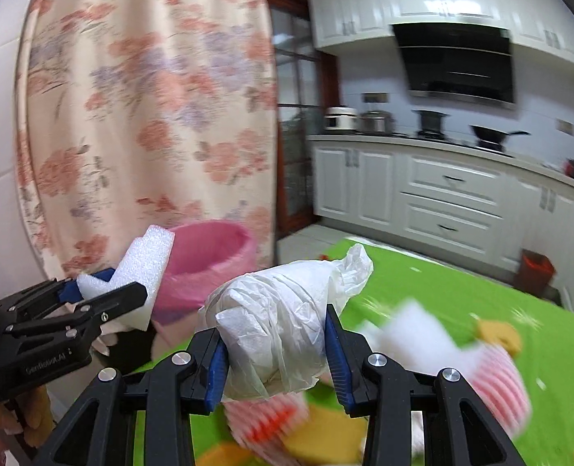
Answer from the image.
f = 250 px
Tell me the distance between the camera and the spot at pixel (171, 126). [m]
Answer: The distance from the camera to the spot at pixel (171, 126) is 0.474 m.
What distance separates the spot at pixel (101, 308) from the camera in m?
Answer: Looking through the camera, the spot at pixel (101, 308) is about 0.120 m away.
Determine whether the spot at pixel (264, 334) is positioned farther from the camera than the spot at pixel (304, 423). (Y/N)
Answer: N
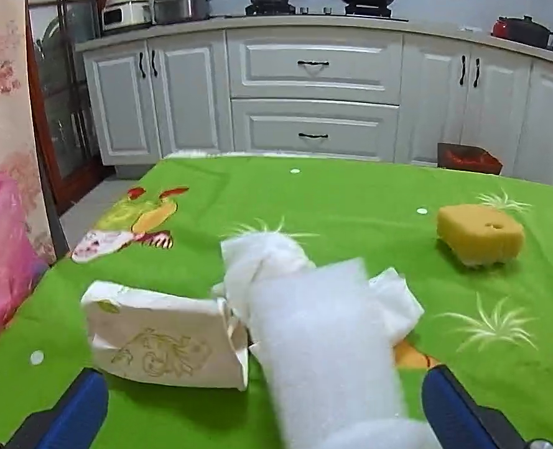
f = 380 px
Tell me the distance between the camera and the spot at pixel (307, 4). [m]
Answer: The distance from the camera to the spot at pixel (307, 4) is 1.840 m.
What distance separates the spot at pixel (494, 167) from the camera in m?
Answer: Looking through the camera, the spot at pixel (494, 167) is about 1.374 m away.
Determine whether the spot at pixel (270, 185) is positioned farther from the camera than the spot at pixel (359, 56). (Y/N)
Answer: N
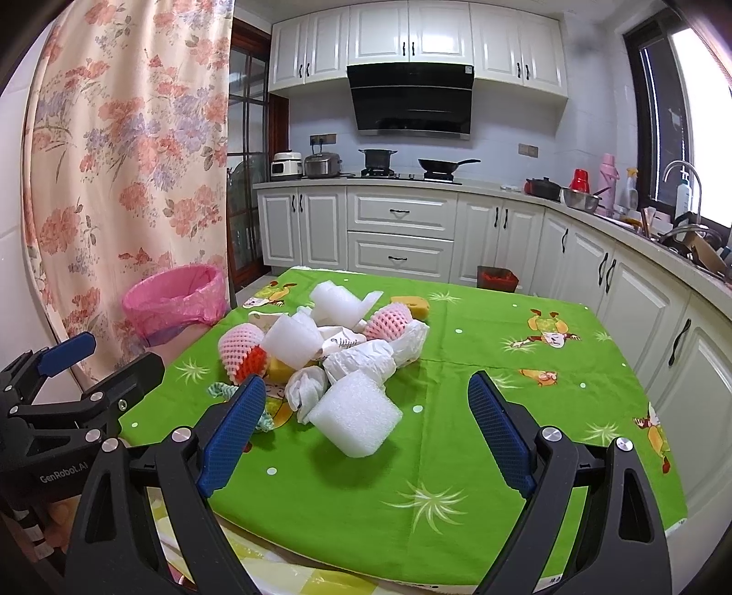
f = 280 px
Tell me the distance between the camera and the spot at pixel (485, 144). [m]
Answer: The distance from the camera to the spot at pixel (485, 144) is 1.863 m.
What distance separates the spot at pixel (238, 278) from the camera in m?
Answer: Looking through the camera, the spot at pixel (238, 278) is about 2.144 m away.
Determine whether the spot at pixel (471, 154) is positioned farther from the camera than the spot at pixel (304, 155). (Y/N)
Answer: N
